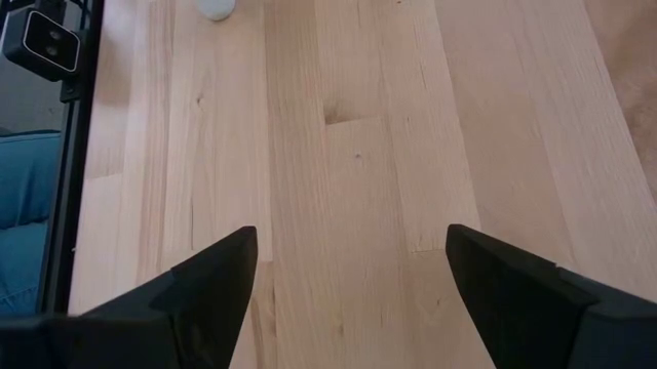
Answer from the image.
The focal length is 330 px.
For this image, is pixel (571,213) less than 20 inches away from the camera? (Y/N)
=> Y
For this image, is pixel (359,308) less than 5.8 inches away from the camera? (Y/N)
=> N
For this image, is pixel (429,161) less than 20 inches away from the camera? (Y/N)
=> Y
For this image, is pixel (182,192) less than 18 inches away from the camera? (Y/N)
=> Y
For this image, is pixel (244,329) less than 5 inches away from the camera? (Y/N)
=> N
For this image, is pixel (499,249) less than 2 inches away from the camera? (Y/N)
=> N
